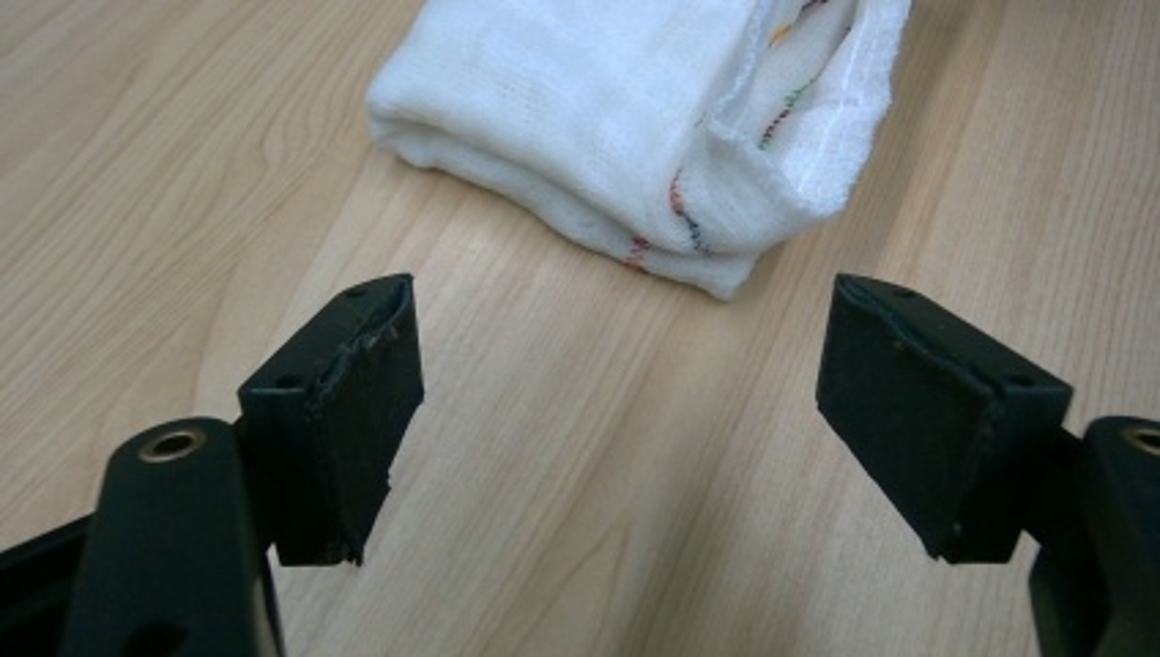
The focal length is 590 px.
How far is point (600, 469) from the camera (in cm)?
14.2
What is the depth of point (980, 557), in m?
0.08
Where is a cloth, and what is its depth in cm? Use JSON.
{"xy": [644, 124], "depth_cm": 15.0}
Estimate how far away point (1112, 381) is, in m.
0.14
